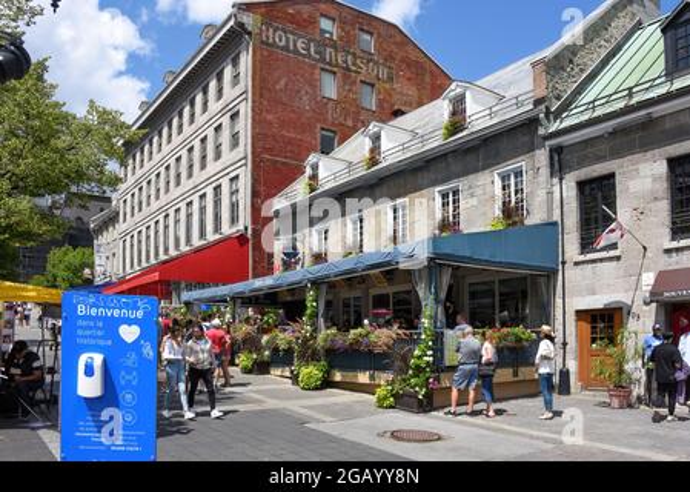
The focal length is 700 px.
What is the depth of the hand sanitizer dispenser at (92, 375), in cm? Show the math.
Opposite edges: (90, 352), (90, 398)
True span ≈ 39.1 cm
Apparent span = 398 − 352 = 46 px
Distance from the camera = focal length × true span / apparent span = 700 × 39.1 / 46 = 595.0 cm
